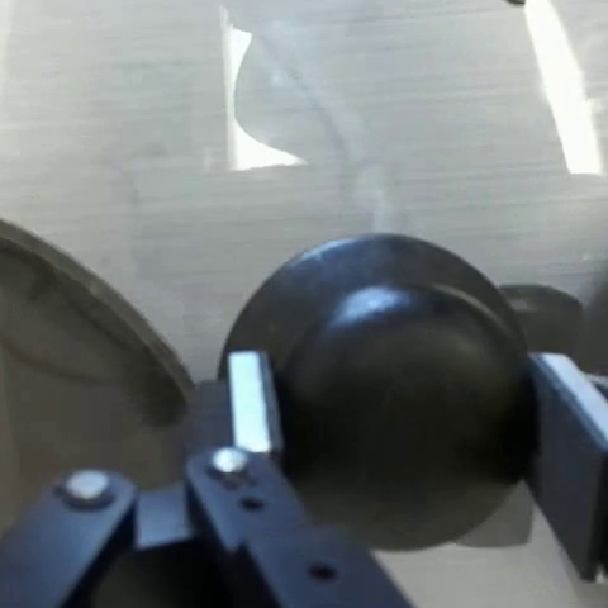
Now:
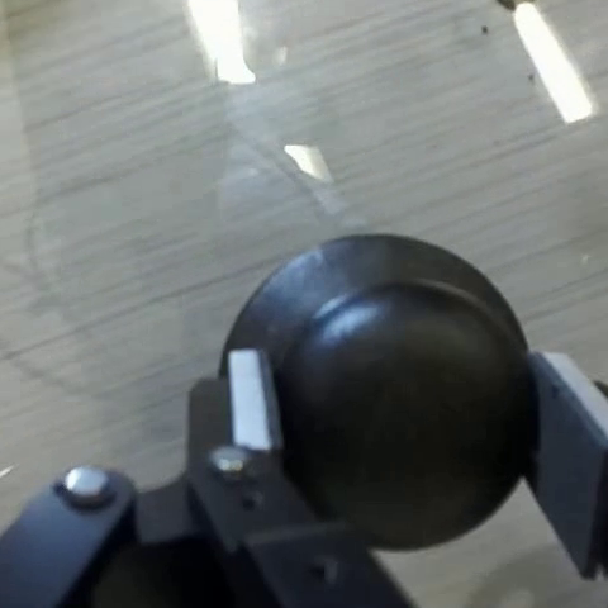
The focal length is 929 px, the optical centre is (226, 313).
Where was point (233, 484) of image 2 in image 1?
on the gripper
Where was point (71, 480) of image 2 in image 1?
on the gripper
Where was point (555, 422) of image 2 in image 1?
on the gripper
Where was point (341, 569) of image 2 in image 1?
on the gripper
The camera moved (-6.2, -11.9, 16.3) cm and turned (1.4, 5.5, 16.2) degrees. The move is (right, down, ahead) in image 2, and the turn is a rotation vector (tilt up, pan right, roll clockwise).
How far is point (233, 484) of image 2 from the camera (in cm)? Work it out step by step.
Same point in image 1: it moves with the camera, so can't triangulate
Depth by eye ≈ 12.1 cm
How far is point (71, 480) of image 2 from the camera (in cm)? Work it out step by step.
Same point in image 1: it moves with the camera, so can't triangulate
Depth by eye ≈ 11.7 cm
